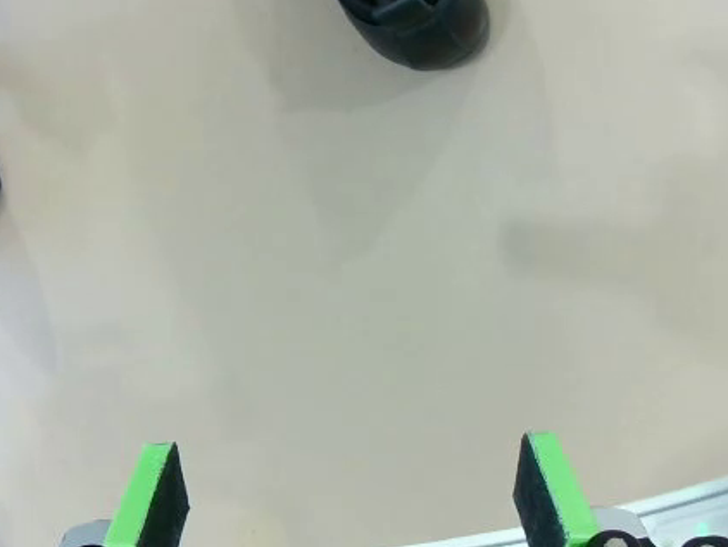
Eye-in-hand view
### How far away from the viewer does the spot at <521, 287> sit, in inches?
Depth: 14.8 in.

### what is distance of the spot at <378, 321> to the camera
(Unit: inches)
I'd estimate 16.2 in.

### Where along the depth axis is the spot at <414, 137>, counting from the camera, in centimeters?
Approximately 38.1 cm.

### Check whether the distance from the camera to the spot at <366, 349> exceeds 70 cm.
no

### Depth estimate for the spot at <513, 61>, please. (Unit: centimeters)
The spot at <513, 61> sits about 35.1 cm away.

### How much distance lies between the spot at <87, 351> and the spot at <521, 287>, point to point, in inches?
Best guess: 14.6 in.

